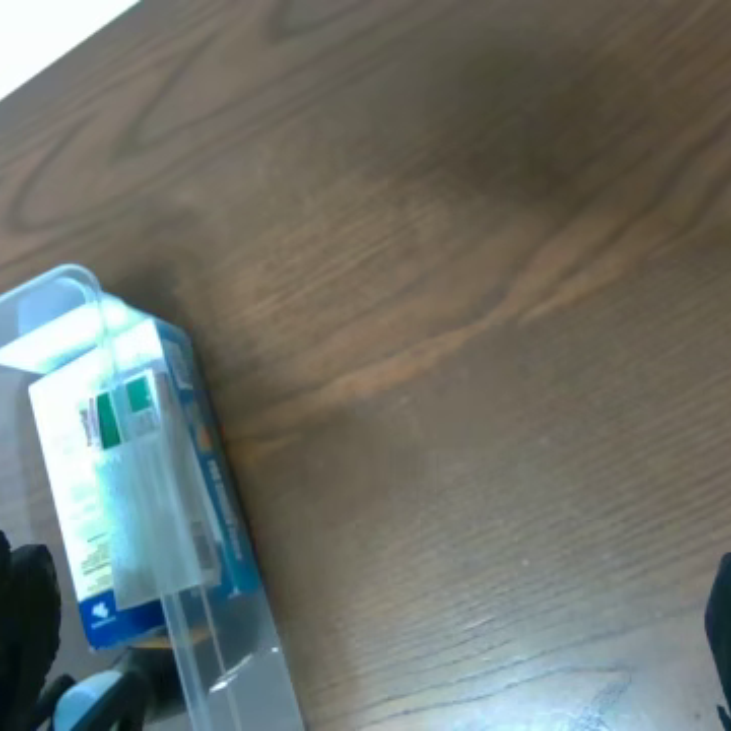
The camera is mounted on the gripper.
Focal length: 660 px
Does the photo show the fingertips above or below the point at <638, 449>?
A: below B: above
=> A
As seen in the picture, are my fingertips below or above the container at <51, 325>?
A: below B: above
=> A
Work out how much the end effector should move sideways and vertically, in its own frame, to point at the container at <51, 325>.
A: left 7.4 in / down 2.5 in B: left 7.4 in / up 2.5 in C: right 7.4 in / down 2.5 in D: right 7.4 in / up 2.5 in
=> A
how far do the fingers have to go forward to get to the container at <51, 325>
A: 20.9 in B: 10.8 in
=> B
